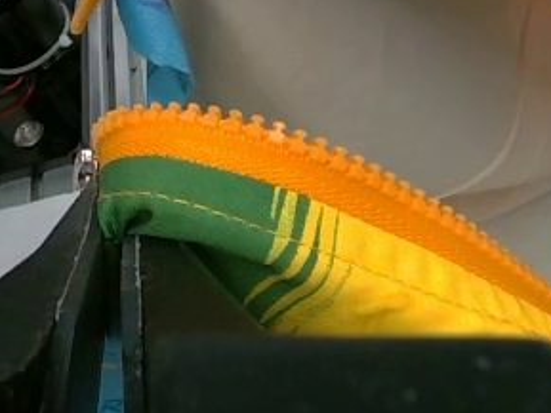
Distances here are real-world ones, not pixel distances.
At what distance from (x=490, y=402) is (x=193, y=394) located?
12mm

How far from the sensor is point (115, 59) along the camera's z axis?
1.543ft

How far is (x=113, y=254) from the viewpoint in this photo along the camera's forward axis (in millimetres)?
110

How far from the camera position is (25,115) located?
45.0 centimetres

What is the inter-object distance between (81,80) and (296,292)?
0.379 meters

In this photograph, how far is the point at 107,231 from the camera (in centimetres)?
11.4

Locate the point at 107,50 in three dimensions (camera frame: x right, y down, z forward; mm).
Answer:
(-109, -102, 474)

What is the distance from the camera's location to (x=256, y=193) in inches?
4.41

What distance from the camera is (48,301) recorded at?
0.086 metres

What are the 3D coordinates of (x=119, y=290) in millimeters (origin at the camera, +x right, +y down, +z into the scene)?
(-19, 10, 91)

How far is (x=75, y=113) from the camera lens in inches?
17.58

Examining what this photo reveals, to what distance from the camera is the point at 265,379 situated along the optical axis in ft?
0.109

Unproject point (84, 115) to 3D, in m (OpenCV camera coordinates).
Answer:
(-0.116, -0.055, 0.442)

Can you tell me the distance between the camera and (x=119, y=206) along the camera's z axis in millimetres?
112
